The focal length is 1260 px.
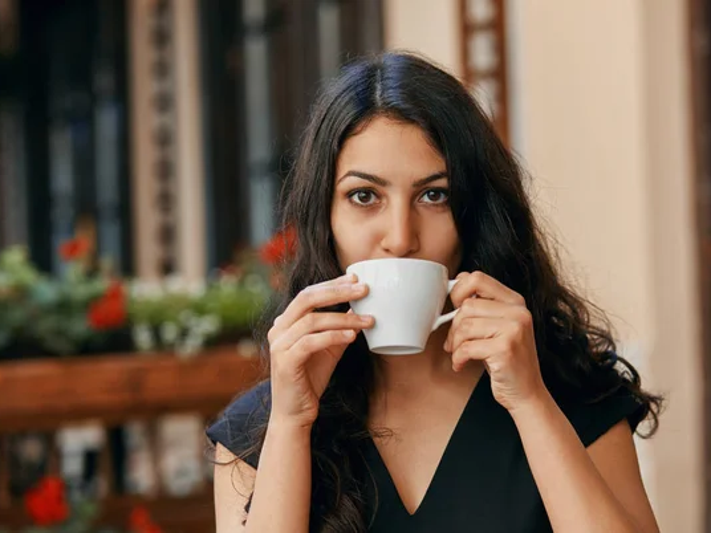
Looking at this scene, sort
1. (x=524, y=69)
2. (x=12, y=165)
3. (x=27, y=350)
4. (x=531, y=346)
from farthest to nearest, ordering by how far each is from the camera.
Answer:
(x=12, y=165), (x=524, y=69), (x=27, y=350), (x=531, y=346)

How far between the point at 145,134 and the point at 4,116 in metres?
2.10

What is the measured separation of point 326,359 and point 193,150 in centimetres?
603

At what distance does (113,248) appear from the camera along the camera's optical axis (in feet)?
27.3

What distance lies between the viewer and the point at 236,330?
3381 mm

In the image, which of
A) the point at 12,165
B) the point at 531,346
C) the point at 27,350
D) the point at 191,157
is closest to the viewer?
the point at 531,346

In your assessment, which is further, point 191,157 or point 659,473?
point 191,157

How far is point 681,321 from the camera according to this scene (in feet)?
11.3

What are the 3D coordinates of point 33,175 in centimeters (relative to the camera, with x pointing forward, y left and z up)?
(915, 233, 66)

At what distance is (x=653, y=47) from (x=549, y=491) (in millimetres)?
2462

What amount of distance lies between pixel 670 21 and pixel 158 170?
4683mm

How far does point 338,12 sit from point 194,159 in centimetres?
205

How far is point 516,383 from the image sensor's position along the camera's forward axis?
3.82ft

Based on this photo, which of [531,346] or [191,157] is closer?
[531,346]

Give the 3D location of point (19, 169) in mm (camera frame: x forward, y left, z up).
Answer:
(9295, 2479, 719)

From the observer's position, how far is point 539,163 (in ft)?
12.6

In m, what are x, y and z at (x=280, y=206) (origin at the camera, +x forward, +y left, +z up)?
(1.45, 0.09, 0.07)

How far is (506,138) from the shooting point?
386cm

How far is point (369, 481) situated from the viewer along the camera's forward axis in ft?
4.19

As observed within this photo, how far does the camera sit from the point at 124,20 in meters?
8.08

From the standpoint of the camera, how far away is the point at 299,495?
121 cm

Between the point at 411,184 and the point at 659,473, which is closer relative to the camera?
the point at 411,184

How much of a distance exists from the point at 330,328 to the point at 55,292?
211cm
